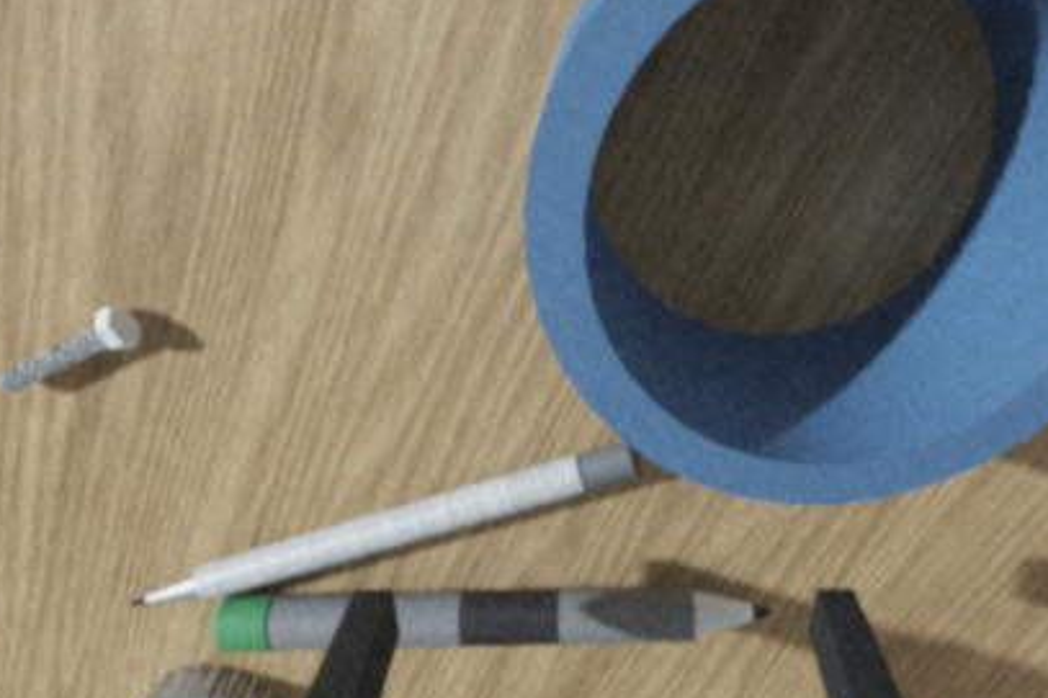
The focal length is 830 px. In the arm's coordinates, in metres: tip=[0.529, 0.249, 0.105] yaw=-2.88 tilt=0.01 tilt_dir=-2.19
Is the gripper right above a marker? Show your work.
Marker: at (487, 616)
Going straight down, the gripper lands at: (604, 502)
Offset right in the image ≈ -0.028 m
Offset up in the image ≈ -0.025 m
Image right, in the arm's axes = (cos(yaw), sin(yaw)) = (cos(-2.88), sin(-2.88)) = (-0.966, -0.259)
Image up, in the arm's axes = (-sin(yaw), cos(yaw)) = (0.259, -0.966)
Move = offset right × image right + offset up × image up = -0.028 × (-0.966, -0.259) + (-0.025) × (0.259, -0.966) = (0.021, 0.031) m
New position = tip + move = (0.529, 0.249) + (0.021, 0.031) = (0.550, 0.280) m
Length of the move = √(0.021² + 0.031²) = 0.037 m
Lined up (within 0.02 m)? 0.037 ≥ 0.02, so no
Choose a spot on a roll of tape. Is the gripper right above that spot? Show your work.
Roll of tape: at (992, 289)
Going straight down, the gripper lands at: (604, 502)
Offset right in the image ≈ 0.068 m
Offset up in the image ≈ 0.065 m
Image right, in the arm's axes = (cos(yaw), sin(yaw)) = (cos(-2.88), sin(-2.88)) = (-0.966, -0.259)
Image up, in the arm's axes = (-sin(yaw), cos(yaw)) = (0.259, -0.966)
Move = offset right × image right + offset up × image up = 0.068 × (-0.966, -0.259) + 0.065 × (0.259, -0.966) = (-0.049, -0.080) m
New position = tip + move = (0.529, 0.249) + (-0.049, -0.080) = (0.480, 0.169) m
Length of the move = √((-0.049)² + (-0.080)²) = 0.094 m
Lined up (within 0.02 m)? 0.094 ≥ 0.02, so no
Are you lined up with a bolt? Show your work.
Bolt: at (75, 349)
Going straight down, the gripper lands at: (604, 502)
Offset right in the image ≈ -0.106 m
Offset up in the image ≈ 0.044 m
Image right, in the arm's axes = (cos(yaw), sin(yaw)) = (cos(-2.88), sin(-2.88)) = (-0.966, -0.259)
Image up, in the arm's axes = (-sin(yaw), cos(yaw)) = (0.259, -0.966)
Move = offset right × image right + offset up × image up = -0.106 × (-0.966, -0.259) + 0.044 × (0.259, -0.966) = (0.114, -0.015) m
New position = tip + move = (0.529, 0.249) + (0.114, -0.015) = (0.643, 0.234) m
Length of the move = √(0.114² + (-0.015)²) = 0.115 m
Lined up (within 0.02 m)? 0.115 ≥ 0.02, so no
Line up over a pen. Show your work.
Pen: at (405, 524)
Going straight down, the gripper lands at: (604, 502)
Offset right in the image ≈ -0.045 m
Offset up in the image ≈ 0.001 m
Image right, in the arm's axes = (cos(yaw), sin(yaw)) = (cos(-2.88), sin(-2.88)) = (-0.966, -0.259)
Image up, in the arm's axes = (-sin(yaw), cos(yaw)) = (0.259, -0.966)
Move = offset right × image right + offset up × image up = -0.045 × (-0.966, -0.259) + 0.001 × (0.259, -0.966) = (0.044, 0.011) m
New position = tip + move = (0.529, 0.249) + (0.044, 0.011) = (0.573, 0.260) m
Length of the move = √(0.044² + 0.011²) = 0.045 m
Already lined up (within 0.02 m)? 0.045 ≥ 0.02, so no
